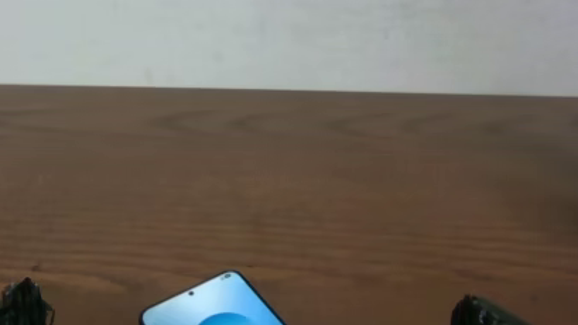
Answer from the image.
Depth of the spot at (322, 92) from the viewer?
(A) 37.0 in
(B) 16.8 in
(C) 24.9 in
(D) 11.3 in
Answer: C
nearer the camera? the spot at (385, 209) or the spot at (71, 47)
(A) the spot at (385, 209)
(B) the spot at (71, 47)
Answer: A
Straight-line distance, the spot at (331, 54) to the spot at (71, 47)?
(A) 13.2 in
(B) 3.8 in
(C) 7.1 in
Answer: A
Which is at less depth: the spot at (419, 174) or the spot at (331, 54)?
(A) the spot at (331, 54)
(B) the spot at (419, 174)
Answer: B
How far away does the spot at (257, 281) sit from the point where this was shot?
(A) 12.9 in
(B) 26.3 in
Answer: A
